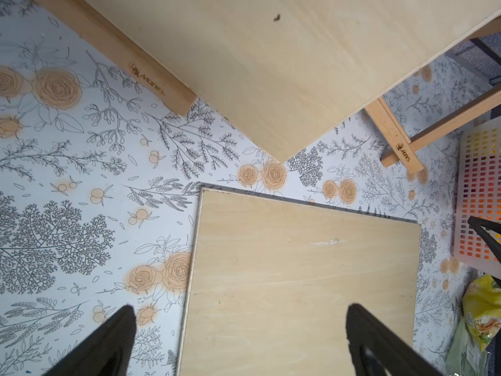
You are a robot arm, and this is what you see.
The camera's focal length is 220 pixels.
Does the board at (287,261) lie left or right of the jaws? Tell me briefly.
right
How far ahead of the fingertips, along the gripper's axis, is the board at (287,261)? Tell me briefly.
0.177 m more.
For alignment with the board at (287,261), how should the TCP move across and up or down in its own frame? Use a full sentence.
Move the gripper 0.072 m to the right and 0.140 m down.
